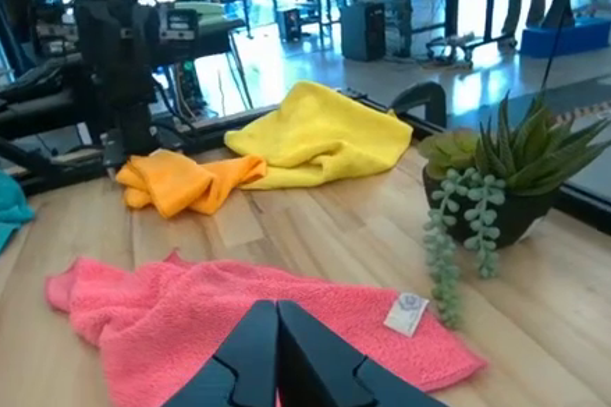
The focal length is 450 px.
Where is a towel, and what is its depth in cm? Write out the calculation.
Location: (326, 140)
Opposite edges: (231, 149), (395, 116)
Span in pixels = √((395 - 231)² + (149 - 116)²) = 167 px
Physical span ≈ 23.2 cm
Depth = focal length × physical span / span in pixels = 450 × 23.2 / 167 = 62.5 cm
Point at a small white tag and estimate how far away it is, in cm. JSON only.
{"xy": [405, 312], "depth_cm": 32.1}
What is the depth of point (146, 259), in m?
0.46
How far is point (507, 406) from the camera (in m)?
0.25
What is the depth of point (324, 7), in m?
4.87
